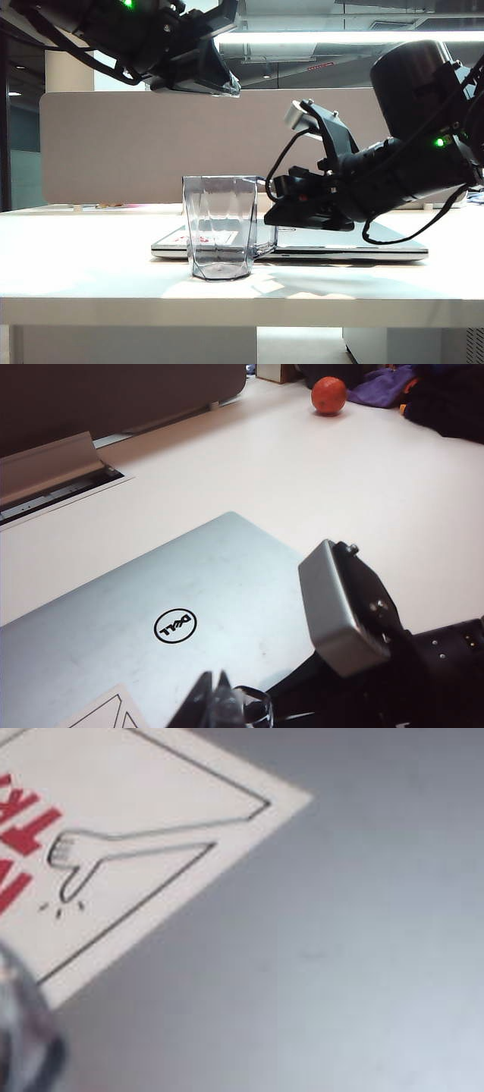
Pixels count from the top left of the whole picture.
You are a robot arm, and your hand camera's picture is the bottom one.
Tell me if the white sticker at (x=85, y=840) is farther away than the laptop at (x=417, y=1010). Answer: yes
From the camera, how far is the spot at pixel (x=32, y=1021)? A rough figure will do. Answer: 16 cm
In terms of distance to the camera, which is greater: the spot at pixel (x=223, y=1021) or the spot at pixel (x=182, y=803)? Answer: the spot at pixel (x=182, y=803)
